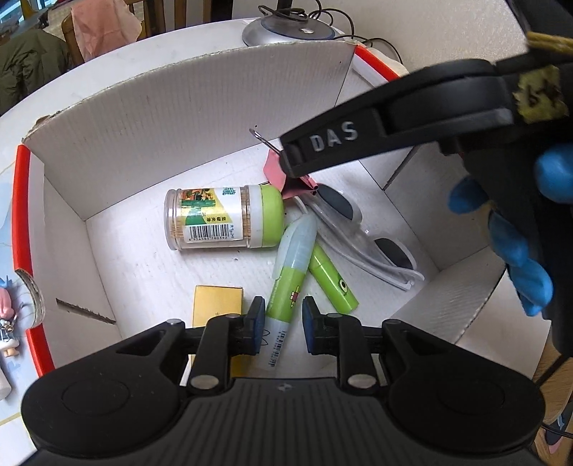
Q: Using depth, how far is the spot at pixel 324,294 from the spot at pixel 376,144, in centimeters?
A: 14.8
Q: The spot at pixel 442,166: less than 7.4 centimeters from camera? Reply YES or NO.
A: NO.
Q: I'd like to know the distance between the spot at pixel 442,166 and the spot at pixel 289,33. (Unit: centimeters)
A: 32.2
